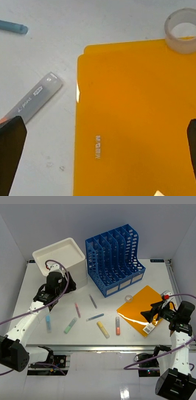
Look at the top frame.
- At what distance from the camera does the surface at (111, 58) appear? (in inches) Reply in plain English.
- In this image, the depth of the surface at (111, 58) is roughly 13.6 inches.
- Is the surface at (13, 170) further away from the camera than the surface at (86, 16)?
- no
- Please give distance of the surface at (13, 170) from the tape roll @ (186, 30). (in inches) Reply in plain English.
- distance from the surface at (13, 170) to the tape roll @ (186, 30) is roughly 10.7 inches
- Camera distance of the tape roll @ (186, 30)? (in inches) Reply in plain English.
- The camera is separated from the tape roll @ (186, 30) by 13.3 inches.
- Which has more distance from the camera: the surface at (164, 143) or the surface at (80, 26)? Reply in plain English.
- Seen from the camera, of the surface at (80, 26) and the surface at (164, 143) the further one is the surface at (80, 26).
